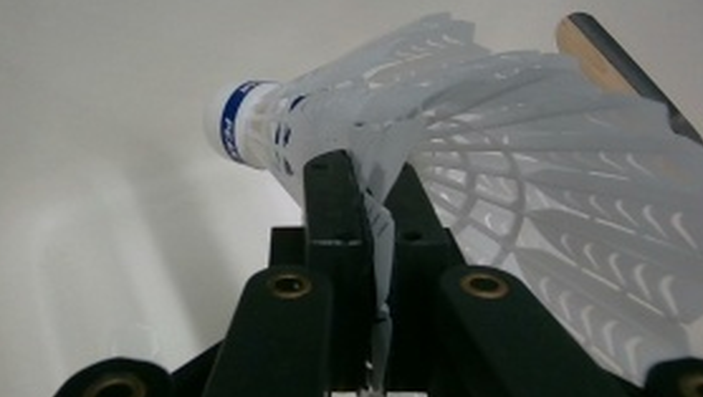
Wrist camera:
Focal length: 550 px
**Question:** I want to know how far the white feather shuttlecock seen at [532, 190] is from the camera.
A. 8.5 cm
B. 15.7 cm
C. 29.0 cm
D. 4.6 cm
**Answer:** B

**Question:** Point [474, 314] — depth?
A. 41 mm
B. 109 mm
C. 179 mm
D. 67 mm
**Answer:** D

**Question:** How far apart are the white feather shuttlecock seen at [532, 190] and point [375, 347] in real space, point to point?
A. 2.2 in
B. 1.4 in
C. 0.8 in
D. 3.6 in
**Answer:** D

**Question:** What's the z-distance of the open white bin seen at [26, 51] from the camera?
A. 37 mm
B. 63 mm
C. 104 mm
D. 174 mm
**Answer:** D

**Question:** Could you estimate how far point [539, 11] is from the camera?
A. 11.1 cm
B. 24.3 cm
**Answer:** B

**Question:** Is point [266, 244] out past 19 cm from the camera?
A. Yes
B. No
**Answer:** A

